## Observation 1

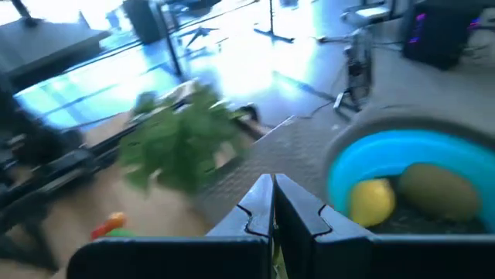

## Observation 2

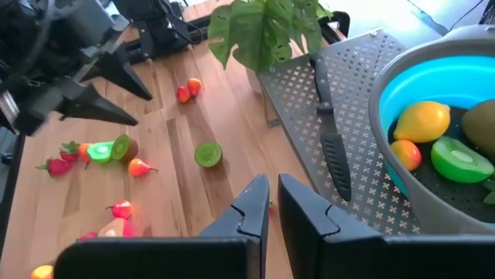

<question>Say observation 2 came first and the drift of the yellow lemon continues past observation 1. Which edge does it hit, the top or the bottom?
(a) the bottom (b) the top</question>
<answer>(a) the bottom</answer>
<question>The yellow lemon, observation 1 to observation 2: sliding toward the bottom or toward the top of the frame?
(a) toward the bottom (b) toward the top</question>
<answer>(b) toward the top</answer>
